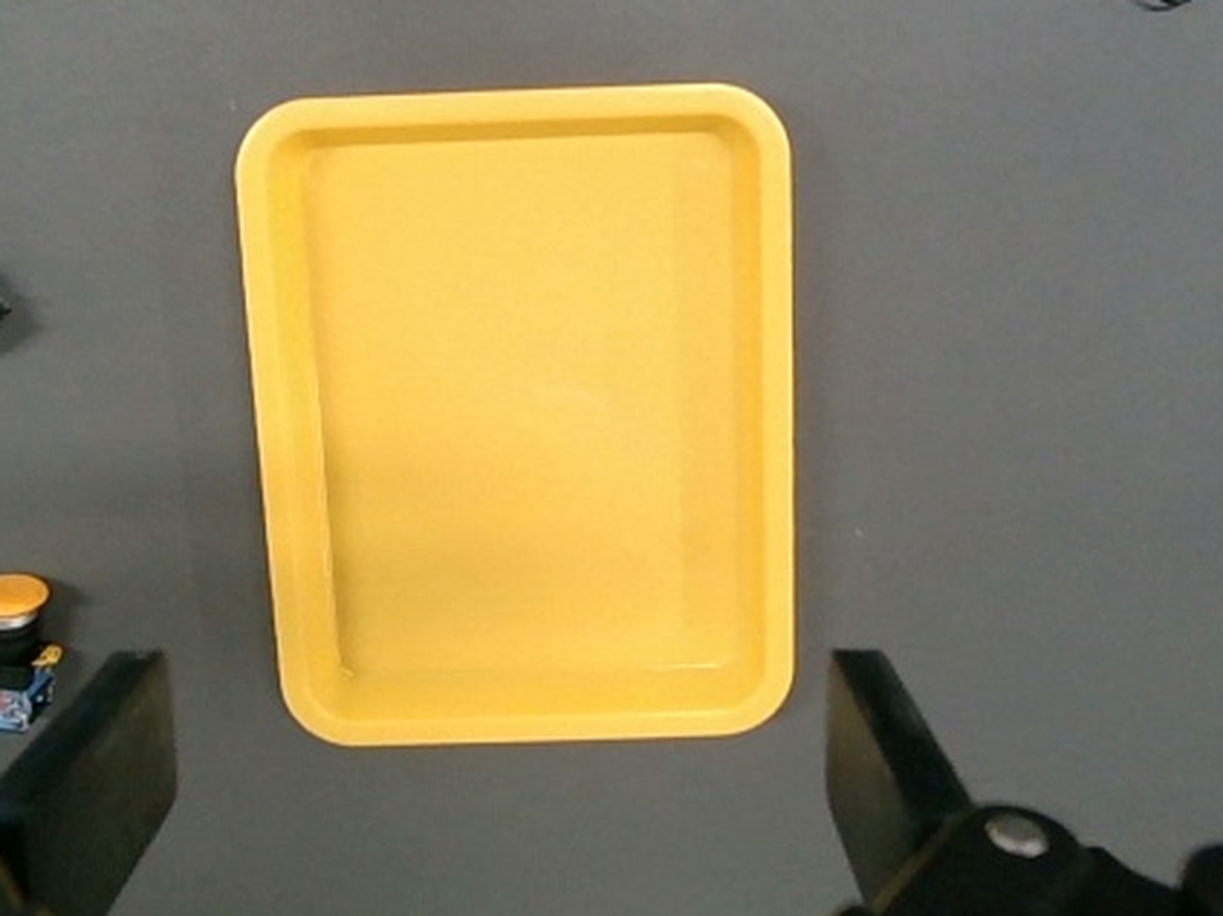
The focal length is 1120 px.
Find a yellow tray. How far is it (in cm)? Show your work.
Location: (516, 408)
Opposite edges: (510, 90), (532, 740)
Apparent span = sqrt((532 - 510)^2 + (740 - 90)^2) = 650 px
True span: about 33.4 cm
Depth = focal length * true span / apparent span = 1120 * 33.4 / 650 = 57.6 cm
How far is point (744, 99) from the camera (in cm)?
52.9
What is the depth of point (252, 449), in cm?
59.2
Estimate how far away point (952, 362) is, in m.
0.575
